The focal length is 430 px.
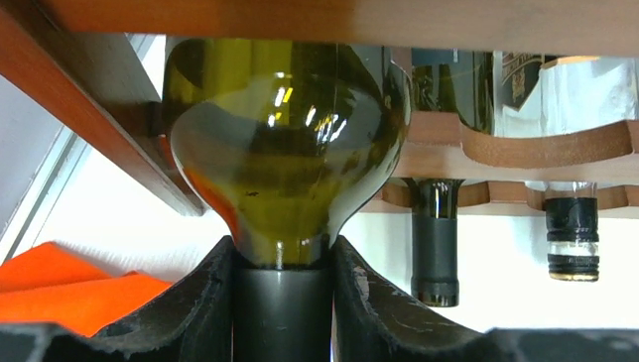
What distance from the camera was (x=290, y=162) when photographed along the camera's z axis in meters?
0.098

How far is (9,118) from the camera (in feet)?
0.882

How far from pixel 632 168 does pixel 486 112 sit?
0.089m

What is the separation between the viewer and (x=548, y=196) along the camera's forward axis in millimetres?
295

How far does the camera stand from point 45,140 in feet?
1.017

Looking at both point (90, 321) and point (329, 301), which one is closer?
point (329, 301)

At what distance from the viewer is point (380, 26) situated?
84mm

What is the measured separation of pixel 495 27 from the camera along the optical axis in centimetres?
8.5

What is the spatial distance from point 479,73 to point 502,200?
85 millimetres

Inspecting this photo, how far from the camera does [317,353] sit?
0.110 meters

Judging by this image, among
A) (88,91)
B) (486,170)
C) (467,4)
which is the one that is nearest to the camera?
(467,4)

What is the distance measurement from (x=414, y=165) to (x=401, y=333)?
0.408ft

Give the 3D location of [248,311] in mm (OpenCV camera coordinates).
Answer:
(-18, 34, 108)

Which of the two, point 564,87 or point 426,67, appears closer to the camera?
point 426,67

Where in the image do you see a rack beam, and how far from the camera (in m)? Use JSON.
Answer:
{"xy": [458, 12], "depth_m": 0.081}

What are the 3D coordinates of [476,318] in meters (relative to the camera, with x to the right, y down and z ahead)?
(0.111, 0.098, 0.308)

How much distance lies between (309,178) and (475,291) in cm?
25.4

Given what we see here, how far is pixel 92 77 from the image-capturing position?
0.103m
